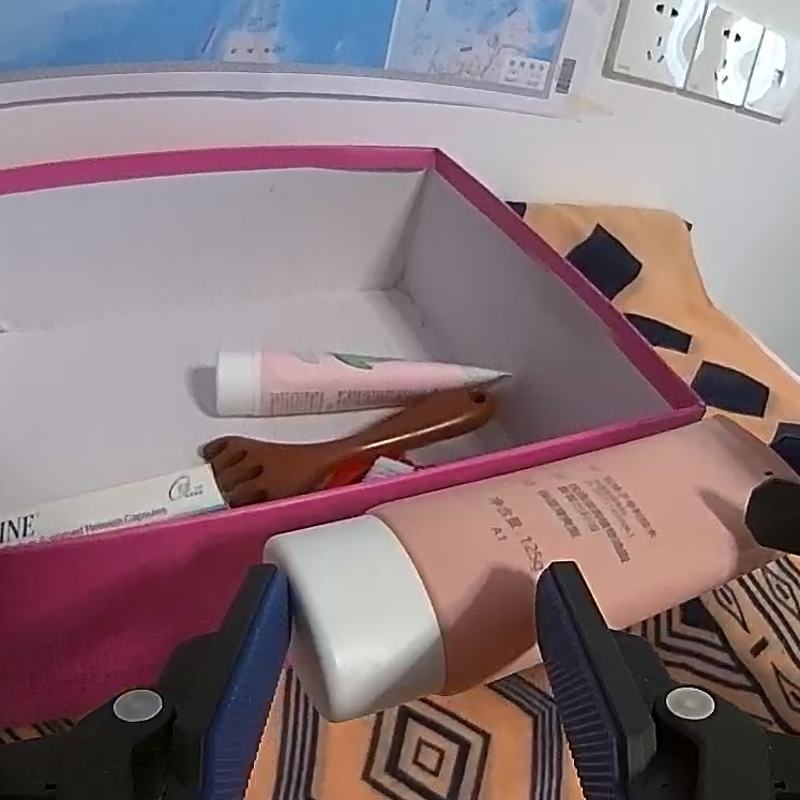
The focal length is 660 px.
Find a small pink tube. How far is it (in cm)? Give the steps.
Pixel: (255, 383)
Edge pixels: (217, 385), (505, 377)
Apparent size = sqrt((505 - 217)^2 + (385 - 377)^2) = 288 px
Real size: about 14.5 cm
Distance from the camera = focal length * real size / apparent size = 660 * 14.5 / 288 = 33.2 cm
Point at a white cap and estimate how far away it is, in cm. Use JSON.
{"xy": [368, 645], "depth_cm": 11.2}
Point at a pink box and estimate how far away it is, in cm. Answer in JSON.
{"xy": [65, 306], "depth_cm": 34.2}
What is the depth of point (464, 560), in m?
0.125
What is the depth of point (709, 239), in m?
0.613
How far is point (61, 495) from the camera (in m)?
0.270
